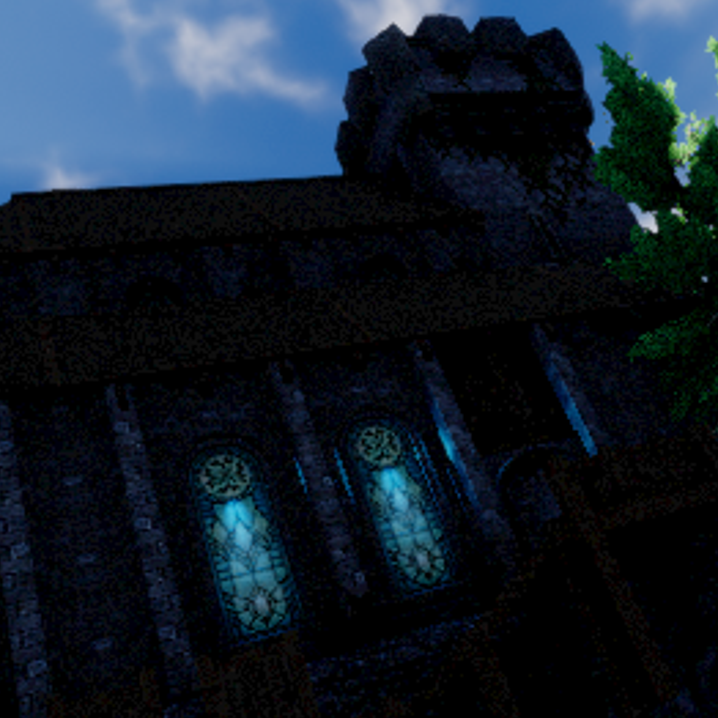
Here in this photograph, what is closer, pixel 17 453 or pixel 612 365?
pixel 17 453

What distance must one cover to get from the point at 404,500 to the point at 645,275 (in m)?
7.42

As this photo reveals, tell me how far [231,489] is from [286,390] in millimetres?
2176

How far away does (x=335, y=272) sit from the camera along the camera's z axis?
24074 millimetres

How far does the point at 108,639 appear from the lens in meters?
14.5

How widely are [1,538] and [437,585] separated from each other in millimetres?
7216

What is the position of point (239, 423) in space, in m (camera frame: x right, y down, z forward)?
(-2.18, 1.24, 17.24)

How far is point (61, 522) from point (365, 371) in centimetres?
639

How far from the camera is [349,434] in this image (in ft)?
57.7

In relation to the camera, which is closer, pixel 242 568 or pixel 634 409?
pixel 242 568

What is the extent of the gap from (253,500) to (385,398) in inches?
137

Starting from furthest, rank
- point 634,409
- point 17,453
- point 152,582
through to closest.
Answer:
point 634,409
point 17,453
point 152,582

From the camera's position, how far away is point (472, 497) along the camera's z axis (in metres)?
16.7

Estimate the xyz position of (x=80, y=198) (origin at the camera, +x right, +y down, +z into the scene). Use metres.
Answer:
(-7.95, -4.66, 27.55)

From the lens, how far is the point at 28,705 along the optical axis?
13344 millimetres

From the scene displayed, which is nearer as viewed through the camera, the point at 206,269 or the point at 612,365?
the point at 612,365

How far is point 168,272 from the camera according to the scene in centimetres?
2308

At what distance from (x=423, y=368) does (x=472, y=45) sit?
1624 cm

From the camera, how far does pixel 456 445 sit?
1722cm

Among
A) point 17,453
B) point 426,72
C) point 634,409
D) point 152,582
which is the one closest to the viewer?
point 152,582

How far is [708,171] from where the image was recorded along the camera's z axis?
16922 millimetres

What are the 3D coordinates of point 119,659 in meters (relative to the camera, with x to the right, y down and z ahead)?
(-3.68, 4.73, 14.33)

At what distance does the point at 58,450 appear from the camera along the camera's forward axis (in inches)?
643
